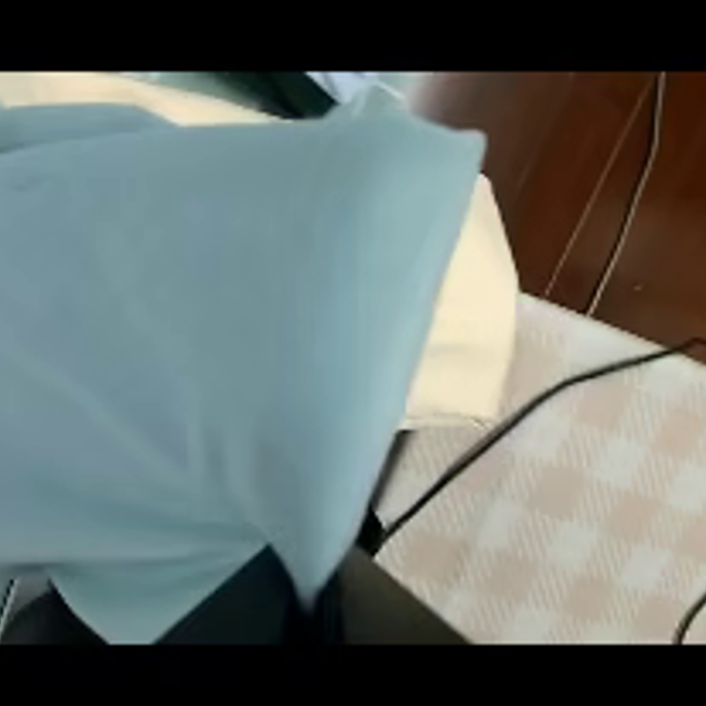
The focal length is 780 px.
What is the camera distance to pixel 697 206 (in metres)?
0.604

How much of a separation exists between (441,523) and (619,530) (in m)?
0.155

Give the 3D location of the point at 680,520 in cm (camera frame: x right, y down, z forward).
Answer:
(25.8, 13.3, 63.1)

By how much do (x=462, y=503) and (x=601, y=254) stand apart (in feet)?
0.681

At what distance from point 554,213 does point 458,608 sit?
0.957 ft

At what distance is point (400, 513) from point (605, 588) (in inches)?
7.87

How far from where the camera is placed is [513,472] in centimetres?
56.3

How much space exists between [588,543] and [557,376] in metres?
0.140

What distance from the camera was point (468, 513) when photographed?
556mm

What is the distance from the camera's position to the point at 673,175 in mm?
592

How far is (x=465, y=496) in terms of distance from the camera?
55.2cm

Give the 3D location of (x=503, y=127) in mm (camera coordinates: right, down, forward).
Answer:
(99, -149, 539)

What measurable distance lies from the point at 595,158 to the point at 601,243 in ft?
0.196

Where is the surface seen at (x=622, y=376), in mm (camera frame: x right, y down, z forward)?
(194, 18, 581)

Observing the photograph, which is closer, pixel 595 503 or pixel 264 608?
pixel 264 608

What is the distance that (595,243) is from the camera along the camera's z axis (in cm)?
58.2

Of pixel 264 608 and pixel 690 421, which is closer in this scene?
pixel 264 608

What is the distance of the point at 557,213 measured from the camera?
56.6 centimetres

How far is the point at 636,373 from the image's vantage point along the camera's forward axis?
585 mm

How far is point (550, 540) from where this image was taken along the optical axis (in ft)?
1.931
